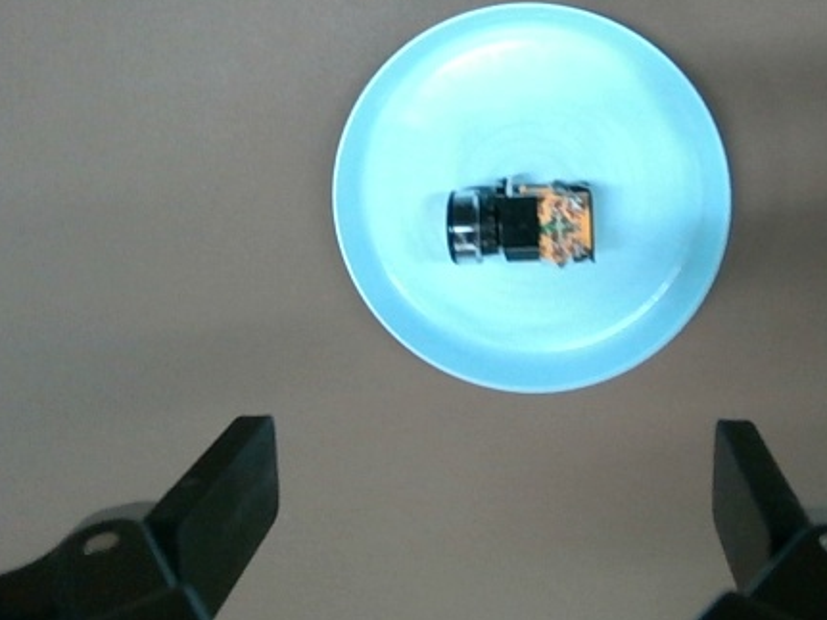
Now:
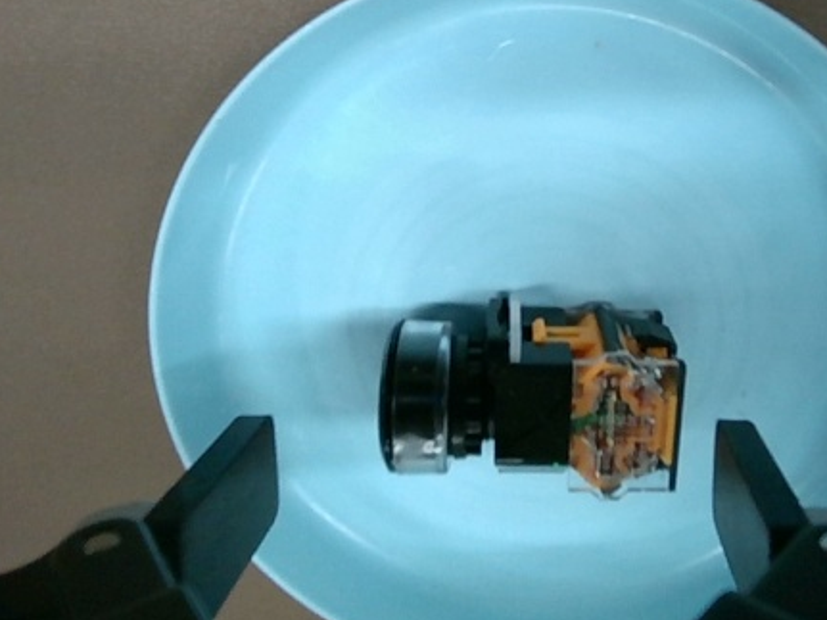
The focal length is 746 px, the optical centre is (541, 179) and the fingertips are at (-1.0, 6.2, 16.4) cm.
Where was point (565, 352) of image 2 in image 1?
[534, 193]
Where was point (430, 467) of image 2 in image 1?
[473, 260]
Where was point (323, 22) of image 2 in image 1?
[409, 46]
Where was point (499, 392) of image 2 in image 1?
[502, 213]
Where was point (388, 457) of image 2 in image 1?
[453, 254]
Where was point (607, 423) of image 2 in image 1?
[557, 228]
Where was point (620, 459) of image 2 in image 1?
[565, 247]
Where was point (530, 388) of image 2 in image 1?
[517, 209]
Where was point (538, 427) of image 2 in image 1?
[522, 229]
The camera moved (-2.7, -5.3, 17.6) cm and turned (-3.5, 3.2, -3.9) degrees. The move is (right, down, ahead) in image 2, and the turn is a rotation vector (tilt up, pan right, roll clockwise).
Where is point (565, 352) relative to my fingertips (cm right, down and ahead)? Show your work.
Match in image 1: (534, 193)
Lens distortion: small
With the camera's turn undone = (534, 193) rotated by (3.5, -3.2, 3.9) degrees = (493, 145)
Shift in y = 145 − 352 = -207 px
Pixels from centre = 145 − 179 = -34 px
Depth = (focal length × move down − pixels from centre × move ahead) ÷ shift = (746 × (-5.3) − (-34) × 17.6) ÷ (-207) = (-3953.8 − (-598.4)) ÷ (-207) = -3355.4 ÷ (-207) = 16.2 cm
Right of the camera = (x − centre x) × depth ÷ focal length = (565 − 541) × 16.2 ÷ 746 = 0.5 cm
Down from the camera = (y − centre y) × depth ÷ focal length = (352 − 179) × 16.2 ÷ 746 = 3.8 cm
Offset = (right, down, depth) − fingertips = (0.5, 3.8, 16.2) − (-1.0, 6.2, 16.4) = (1.5, -2.4, -0.2) cm
Between the fingers? no
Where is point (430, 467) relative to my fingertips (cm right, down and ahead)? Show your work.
Match in image 1: (473, 260)
Lens distortion: small
With the camera's turn undone = (473, 260) rotated by (3.5, -3.2, 3.9) degrees = (427, 208)
Shift in y = 208 − 467 = -259 px
Pixels from centre = 208 − 179 = 29 px
Depth = (focal length × move down − pixels from centre × move ahead) ÷ shift = (746 × (-5.3) − 29 × 17.6) ÷ (-259) = (-3953.8 − 510.4) ÷ (-259) = -4464.2 ÷ (-259) = 17.2 cm
Right of the camera = (x − centre x) × depth ÷ focal length = (430 − 541) × 17.2 ÷ 746 = -2.6 cm
Down from the camera = (y − centre y) × depth ÷ focal length = (467 − 179) × 17.2 ÷ 746 = 6.6 cm
Offset = (right, down, depth) − fingertips = (-2.6, 6.6, 17.2) − (-1.0, 6.2, 16.4) = (-1.6, 0.4, 0.8) cm
Between the fingers? maybe
